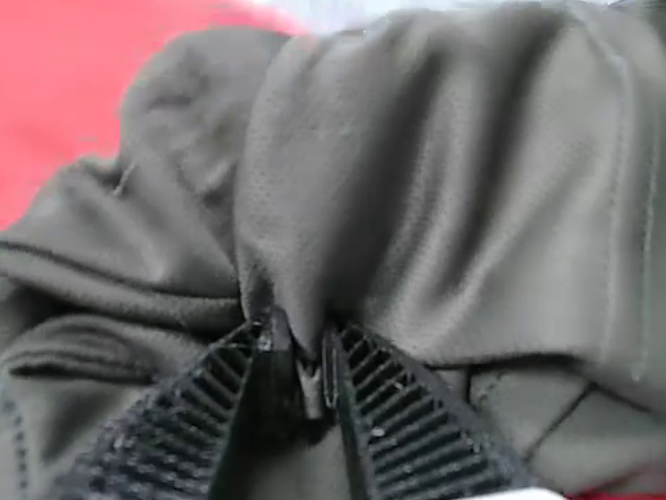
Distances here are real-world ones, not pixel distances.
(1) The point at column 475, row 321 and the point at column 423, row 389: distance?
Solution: 24 millimeters
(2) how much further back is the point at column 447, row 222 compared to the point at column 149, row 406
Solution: 27 millimeters
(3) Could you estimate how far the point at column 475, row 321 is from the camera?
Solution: 120 millimeters
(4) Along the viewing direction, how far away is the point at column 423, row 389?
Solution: 102 millimeters
